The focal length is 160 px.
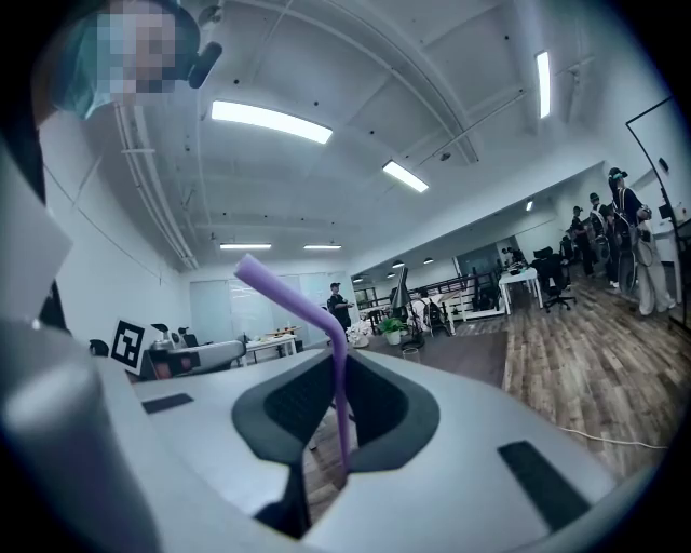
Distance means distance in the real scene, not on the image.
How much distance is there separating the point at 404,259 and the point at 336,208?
137.01 inches

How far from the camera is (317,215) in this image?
4.682 metres

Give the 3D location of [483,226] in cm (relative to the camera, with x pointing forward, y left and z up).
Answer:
(463.8, -487.5, 169.9)

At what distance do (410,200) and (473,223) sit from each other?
5.942 feet

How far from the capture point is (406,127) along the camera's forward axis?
214.6cm

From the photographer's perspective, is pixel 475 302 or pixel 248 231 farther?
pixel 475 302

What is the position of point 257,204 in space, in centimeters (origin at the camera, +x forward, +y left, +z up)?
(353.0, 214.6, 170.2)

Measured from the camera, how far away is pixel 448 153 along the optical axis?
74.20 inches

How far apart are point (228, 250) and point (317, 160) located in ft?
12.305

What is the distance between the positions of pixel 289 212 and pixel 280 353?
150.23 inches

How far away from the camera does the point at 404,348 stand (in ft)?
3.064

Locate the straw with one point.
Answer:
(342, 394)

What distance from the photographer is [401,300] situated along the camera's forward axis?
1.009 meters

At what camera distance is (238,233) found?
165.98 inches

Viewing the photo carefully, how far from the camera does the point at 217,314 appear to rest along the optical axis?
374.4 centimetres

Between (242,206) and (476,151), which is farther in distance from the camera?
(242,206)

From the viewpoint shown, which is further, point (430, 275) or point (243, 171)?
point (430, 275)

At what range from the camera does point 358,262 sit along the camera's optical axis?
6276 millimetres
